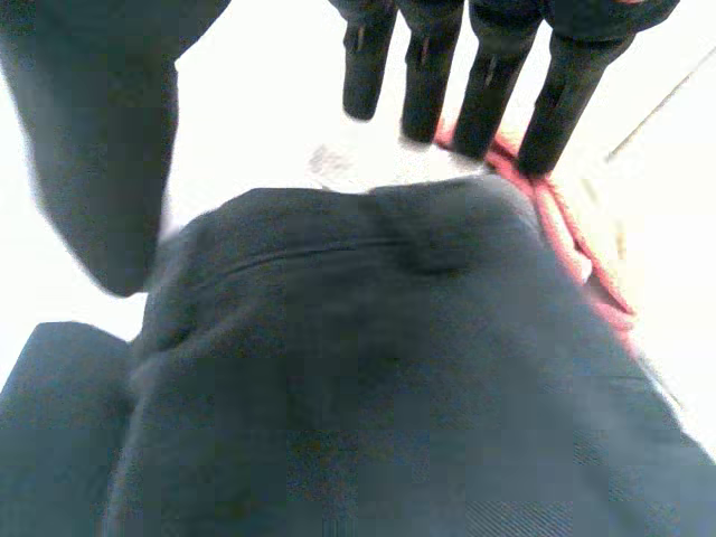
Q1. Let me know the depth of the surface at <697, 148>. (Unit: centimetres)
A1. 68.3 centimetres

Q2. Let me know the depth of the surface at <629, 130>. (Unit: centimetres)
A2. 77.9 centimetres

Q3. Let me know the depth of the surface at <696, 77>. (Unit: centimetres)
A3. 72.5 centimetres

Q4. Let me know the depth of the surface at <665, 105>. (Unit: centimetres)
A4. 75.5 centimetres

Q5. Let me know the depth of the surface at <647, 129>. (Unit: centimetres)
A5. 76.9 centimetres

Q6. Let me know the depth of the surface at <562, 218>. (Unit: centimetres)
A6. 42.7 centimetres

